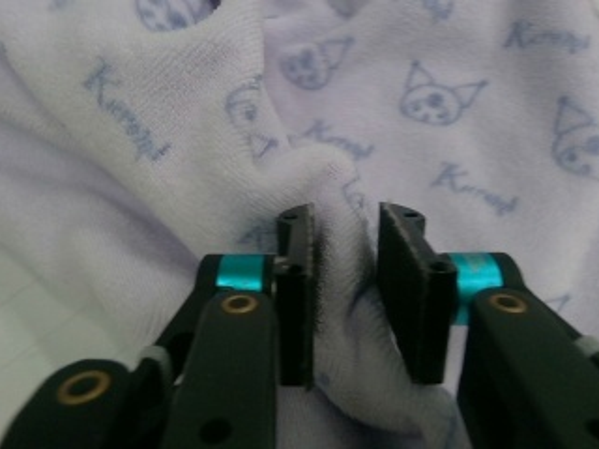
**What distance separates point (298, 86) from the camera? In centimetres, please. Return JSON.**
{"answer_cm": 14}

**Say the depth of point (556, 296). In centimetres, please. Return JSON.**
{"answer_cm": 11}

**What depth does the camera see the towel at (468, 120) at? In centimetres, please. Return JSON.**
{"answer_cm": 14}

